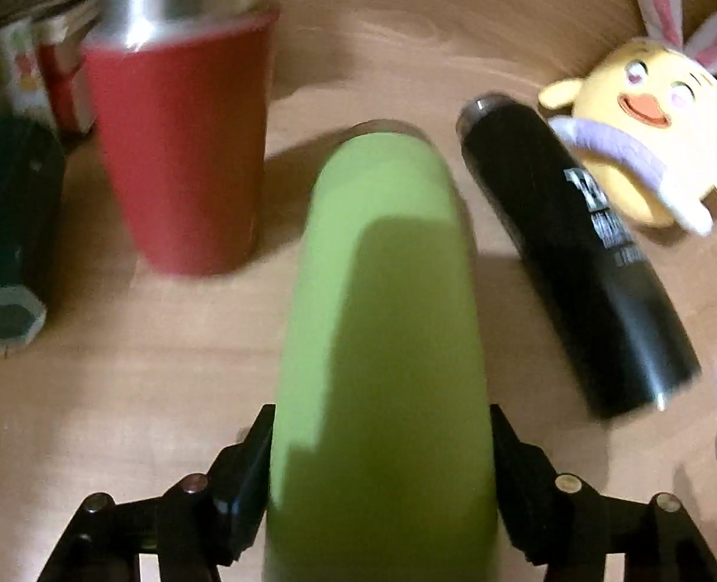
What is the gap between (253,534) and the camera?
74 millimetres

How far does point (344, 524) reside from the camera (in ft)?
0.223

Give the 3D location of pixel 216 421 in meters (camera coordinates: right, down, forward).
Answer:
(-0.053, 0.047, 0.121)

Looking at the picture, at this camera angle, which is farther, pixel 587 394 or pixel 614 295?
pixel 587 394

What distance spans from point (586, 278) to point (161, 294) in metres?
0.192

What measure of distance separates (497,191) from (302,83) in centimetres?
17.8

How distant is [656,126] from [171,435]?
0.350 m

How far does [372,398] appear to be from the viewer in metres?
0.082

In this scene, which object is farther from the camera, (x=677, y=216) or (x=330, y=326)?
(x=677, y=216)

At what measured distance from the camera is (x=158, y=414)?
0.117 meters

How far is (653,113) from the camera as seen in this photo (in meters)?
0.184

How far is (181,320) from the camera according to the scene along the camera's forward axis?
0.454 feet

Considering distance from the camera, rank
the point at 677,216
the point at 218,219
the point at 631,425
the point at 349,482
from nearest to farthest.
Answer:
the point at 349,482 → the point at 218,219 → the point at 631,425 → the point at 677,216

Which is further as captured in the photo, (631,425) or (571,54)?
(571,54)

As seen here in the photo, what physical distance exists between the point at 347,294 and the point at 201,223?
0.209 ft

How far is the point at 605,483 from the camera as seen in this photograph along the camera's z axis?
0.137m

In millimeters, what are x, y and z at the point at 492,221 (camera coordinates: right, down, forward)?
(84, -45, 216)

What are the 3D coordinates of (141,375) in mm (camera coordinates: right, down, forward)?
(-86, 31, 122)

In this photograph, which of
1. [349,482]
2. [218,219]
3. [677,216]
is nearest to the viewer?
[349,482]

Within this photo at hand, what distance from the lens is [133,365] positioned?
4.84 inches

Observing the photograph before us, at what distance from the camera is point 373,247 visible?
103 millimetres

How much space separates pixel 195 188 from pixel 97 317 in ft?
0.256

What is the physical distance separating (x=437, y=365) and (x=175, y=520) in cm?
7.3
